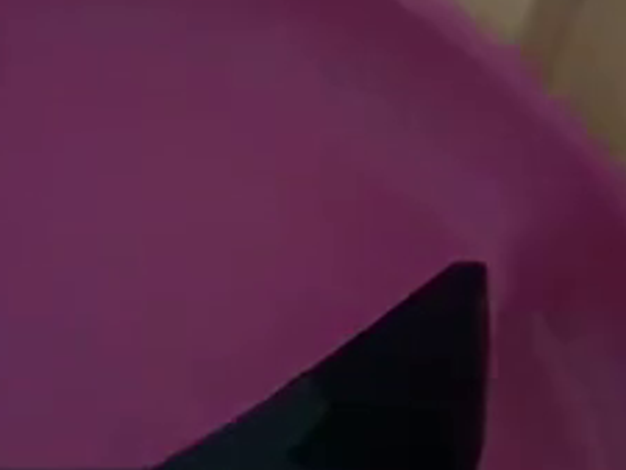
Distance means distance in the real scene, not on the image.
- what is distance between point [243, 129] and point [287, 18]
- 1.6 cm.
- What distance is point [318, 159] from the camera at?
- 11.7 cm.
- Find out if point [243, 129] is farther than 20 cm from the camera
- No.
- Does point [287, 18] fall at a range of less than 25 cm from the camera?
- Yes.
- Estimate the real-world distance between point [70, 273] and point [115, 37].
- 3.2 cm.
